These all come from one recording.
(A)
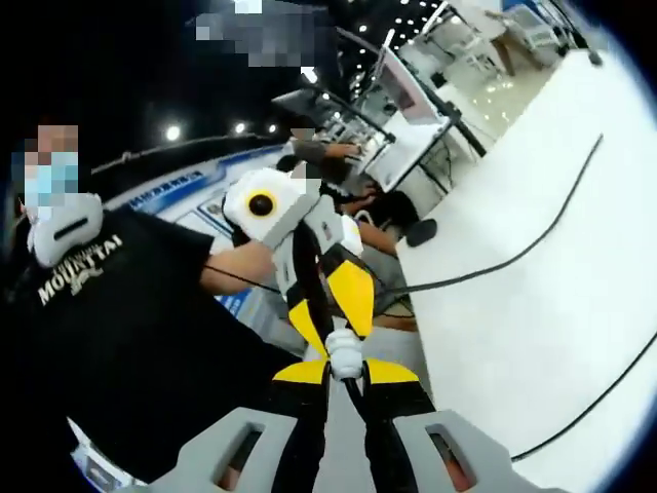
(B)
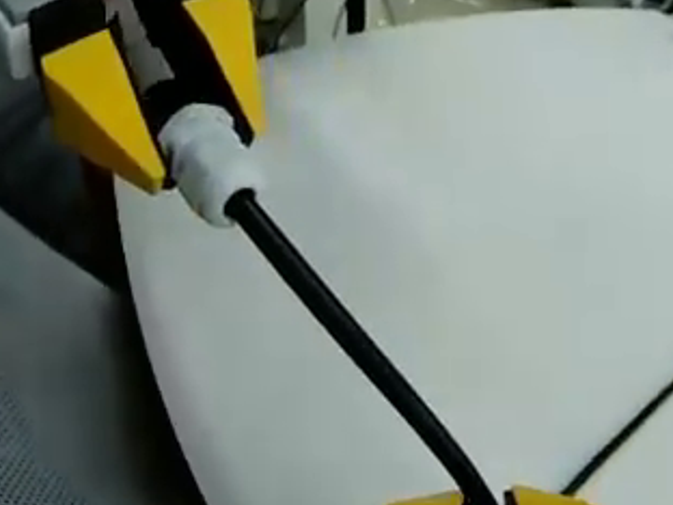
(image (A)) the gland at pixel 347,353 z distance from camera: 0.11 meters
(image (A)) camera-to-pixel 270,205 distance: 0.18 meters
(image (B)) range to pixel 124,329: 0.32 meters
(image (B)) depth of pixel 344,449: 0.23 meters
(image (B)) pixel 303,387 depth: 0.26 meters
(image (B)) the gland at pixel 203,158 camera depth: 0.11 meters
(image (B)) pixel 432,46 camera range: 0.59 meters
